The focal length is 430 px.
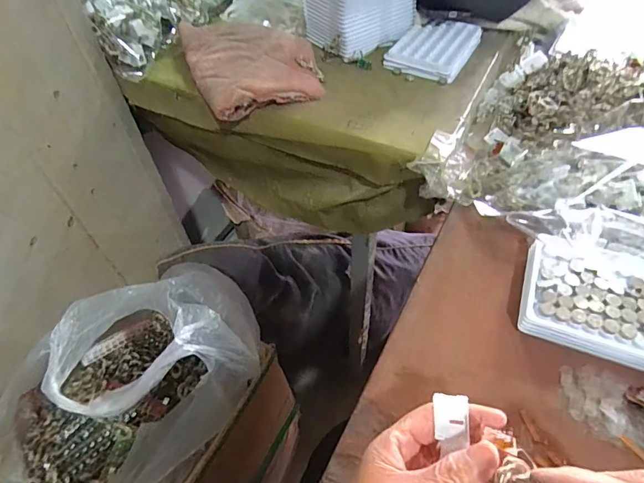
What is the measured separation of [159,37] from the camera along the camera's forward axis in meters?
0.586

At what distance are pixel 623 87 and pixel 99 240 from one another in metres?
0.693

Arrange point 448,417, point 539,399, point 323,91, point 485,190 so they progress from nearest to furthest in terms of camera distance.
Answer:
point 448,417
point 539,399
point 485,190
point 323,91

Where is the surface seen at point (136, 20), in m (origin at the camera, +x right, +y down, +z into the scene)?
(-0.241, -0.287, 0.560)

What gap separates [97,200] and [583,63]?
640 millimetres

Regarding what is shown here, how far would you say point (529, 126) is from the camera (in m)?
0.487

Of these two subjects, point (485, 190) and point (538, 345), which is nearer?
point (538, 345)

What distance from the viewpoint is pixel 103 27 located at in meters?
0.552

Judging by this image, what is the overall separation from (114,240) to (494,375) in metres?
0.555

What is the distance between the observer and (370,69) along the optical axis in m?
0.562

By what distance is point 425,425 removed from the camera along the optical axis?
0.258 m

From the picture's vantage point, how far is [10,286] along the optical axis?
1.742 ft

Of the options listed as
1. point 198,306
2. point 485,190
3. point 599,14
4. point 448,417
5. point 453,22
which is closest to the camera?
point 448,417

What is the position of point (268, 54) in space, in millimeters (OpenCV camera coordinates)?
(-68, -237, 548)

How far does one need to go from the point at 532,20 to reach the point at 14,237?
73.6cm

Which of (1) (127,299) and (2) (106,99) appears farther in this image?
(2) (106,99)

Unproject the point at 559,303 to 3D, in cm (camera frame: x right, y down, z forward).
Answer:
(18.9, 4.9, 34.3)

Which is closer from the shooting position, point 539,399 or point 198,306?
point 539,399

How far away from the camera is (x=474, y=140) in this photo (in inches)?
20.31

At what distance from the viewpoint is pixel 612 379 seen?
1.087ft

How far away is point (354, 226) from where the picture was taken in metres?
0.596

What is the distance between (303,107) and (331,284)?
433 millimetres

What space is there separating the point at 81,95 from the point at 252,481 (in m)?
0.575
